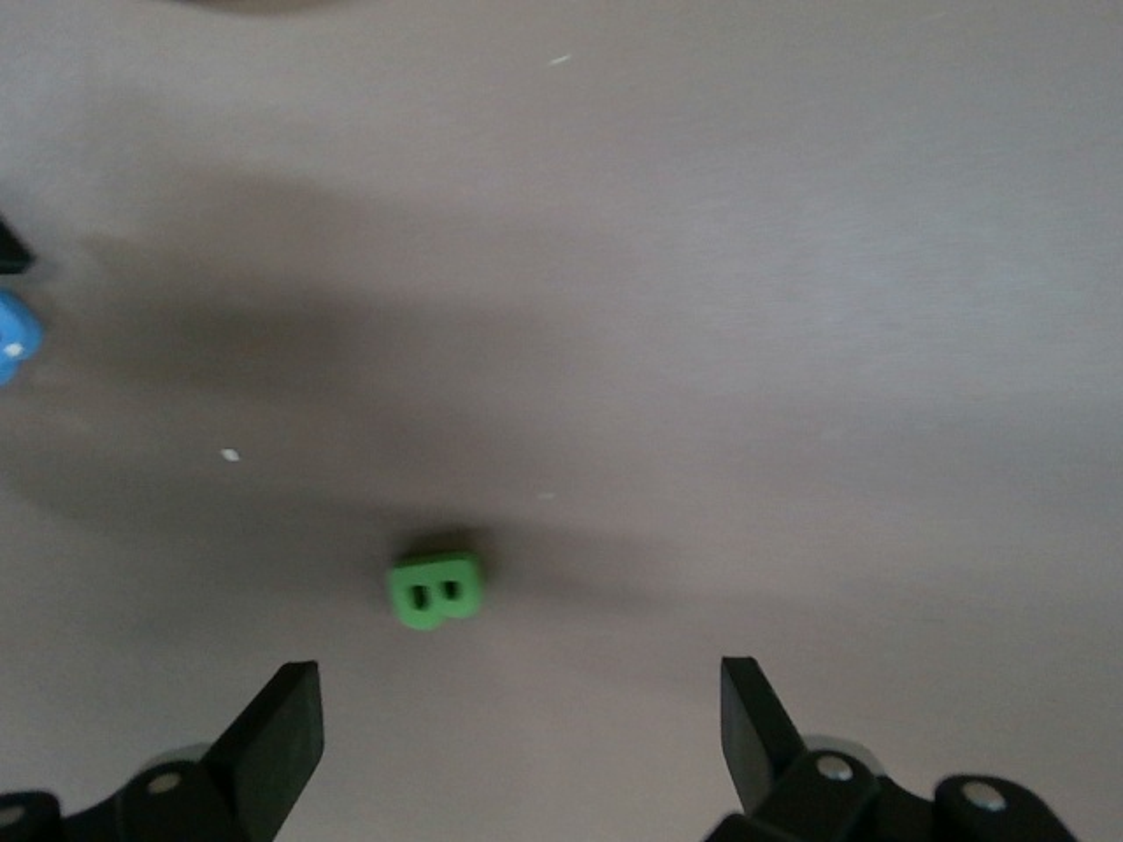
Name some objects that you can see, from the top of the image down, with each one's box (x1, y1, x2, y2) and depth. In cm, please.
1. black plastic object: [0, 218, 35, 275]; 22.8 cm
2. blue plastic object: [0, 291, 42, 384]; 22.5 cm
3. green letter B: [390, 553, 483, 630]; 24.5 cm

